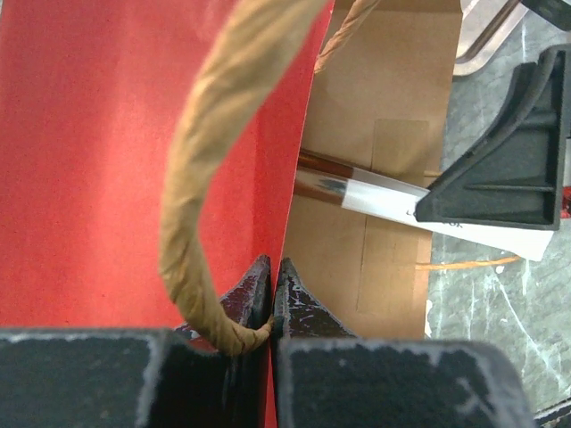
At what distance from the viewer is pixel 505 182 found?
0.230 meters

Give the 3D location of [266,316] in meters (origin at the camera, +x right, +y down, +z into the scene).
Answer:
(-0.005, 0.027, 0.103)

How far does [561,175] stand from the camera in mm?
212

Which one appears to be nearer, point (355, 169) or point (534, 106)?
point (534, 106)

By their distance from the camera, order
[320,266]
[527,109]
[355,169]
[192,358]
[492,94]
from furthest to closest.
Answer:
[492,94]
[320,266]
[355,169]
[527,109]
[192,358]

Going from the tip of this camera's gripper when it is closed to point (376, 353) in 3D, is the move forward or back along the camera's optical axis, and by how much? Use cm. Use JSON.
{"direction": "back", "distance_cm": 11.6}

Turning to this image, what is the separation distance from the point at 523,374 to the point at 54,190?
426 mm

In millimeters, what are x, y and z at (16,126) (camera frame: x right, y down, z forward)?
(-197, -64, 283)

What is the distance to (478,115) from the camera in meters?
0.352

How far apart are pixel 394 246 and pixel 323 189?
0.240 ft

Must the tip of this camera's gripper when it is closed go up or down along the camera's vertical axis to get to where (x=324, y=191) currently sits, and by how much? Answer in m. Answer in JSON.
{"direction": "up", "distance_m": 0.034}

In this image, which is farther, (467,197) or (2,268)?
(2,268)

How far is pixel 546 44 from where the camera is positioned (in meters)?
0.356

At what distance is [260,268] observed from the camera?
123 mm

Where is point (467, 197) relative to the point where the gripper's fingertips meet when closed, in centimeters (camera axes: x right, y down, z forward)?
(11.8, -2.9, 9.1)

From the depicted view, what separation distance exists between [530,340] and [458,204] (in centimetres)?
19.6

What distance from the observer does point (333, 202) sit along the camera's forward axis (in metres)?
0.274

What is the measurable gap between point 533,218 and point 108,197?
285 millimetres

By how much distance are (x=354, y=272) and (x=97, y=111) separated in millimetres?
225

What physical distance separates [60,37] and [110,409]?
1.087ft

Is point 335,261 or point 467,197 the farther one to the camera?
point 335,261

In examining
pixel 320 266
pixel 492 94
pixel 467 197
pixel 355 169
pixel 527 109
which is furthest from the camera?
pixel 492 94

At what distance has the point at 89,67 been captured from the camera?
28.6 cm

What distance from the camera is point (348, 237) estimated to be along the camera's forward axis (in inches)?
11.39

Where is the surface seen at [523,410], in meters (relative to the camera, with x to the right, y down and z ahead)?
(0.019, 0.016, 0.030)

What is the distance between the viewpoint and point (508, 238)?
0.243m

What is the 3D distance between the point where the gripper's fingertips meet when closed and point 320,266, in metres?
0.145
